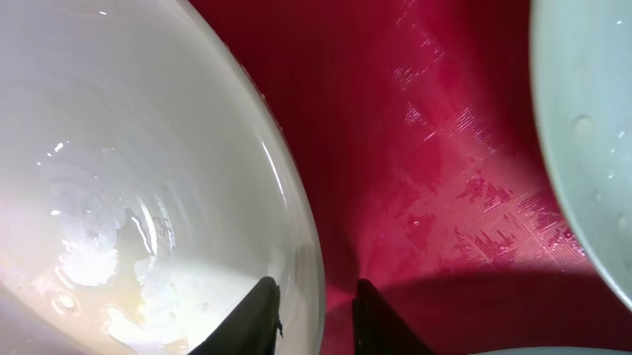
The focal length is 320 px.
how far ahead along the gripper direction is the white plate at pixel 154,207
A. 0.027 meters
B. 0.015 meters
B
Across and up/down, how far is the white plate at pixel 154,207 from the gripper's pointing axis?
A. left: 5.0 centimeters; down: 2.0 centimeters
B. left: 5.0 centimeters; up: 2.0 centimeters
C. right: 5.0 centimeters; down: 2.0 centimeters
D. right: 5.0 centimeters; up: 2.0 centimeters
B
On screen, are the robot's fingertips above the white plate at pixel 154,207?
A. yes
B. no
B
